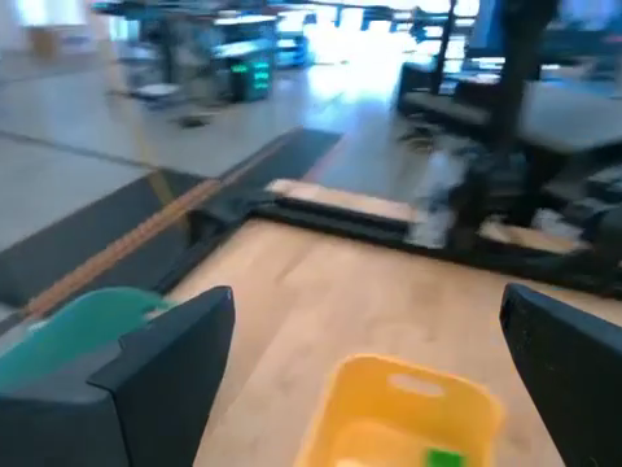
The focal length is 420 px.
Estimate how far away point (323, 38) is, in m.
5.465
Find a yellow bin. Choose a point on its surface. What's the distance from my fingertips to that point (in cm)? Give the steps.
Where the fingertips would meet: pixel (366, 311), depth ≈ 11.0 cm
Yellow bin: pixel (402, 402), depth ≈ 38.6 cm
Forward = object depth - fingertip depth = 38.6 - 11.0 = 27.6 cm
Right of the fingertips ≈ 5.9 cm
Down from the fingertips ≈ 13.3 cm
Straight-line distance = sqrt(forward^2 + right^2 + down^2) = sqrt(27.6^2 + 5.9^2 + 13.3^2) = 31.2 cm
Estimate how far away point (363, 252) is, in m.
0.677
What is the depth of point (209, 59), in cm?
481.3
